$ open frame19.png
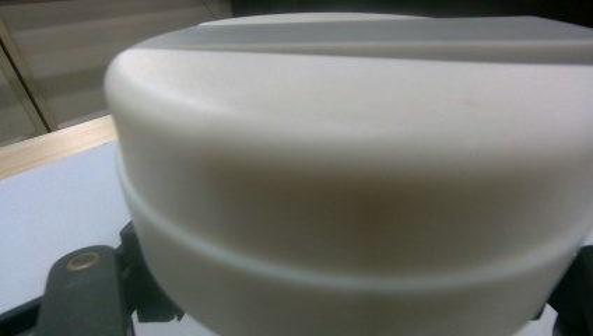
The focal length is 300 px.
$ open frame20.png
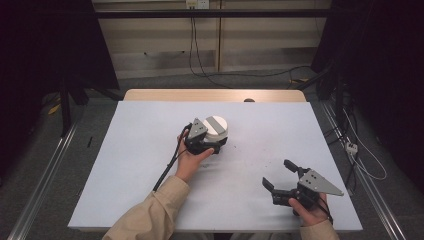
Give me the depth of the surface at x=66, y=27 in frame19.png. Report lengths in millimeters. 1063
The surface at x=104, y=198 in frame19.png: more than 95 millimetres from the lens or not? Yes
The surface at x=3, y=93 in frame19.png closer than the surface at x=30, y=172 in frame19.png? No
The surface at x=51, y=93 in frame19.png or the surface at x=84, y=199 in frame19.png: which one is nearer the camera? surface at x=84, y=199 in frame19.png
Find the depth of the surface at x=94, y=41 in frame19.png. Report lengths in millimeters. 1141
